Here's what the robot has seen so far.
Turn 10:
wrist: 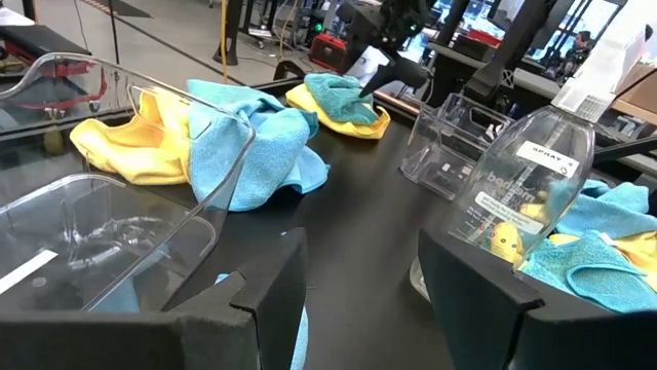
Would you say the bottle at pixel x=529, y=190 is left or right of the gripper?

For alignment with the bottle at pixel x=529, y=190, the direction of travel is right.

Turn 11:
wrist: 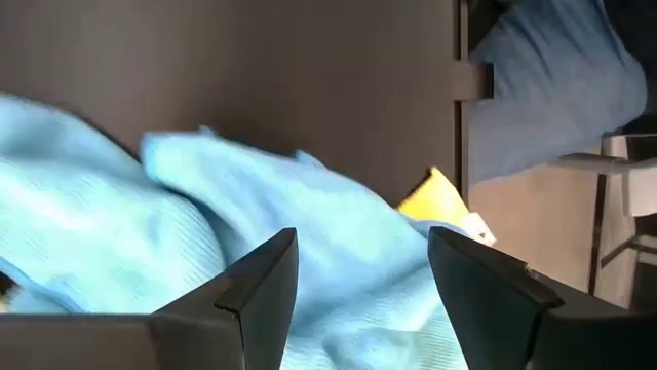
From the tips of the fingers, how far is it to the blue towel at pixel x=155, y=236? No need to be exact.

Measured at the fingertips, my distance to the blue towel at pixel x=155, y=236 is 8 cm.

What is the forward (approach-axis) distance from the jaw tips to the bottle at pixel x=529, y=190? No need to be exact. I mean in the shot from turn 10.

The bottle at pixel x=529, y=190 lies ahead of the gripper tips, along the gripper axis, by 13 cm.

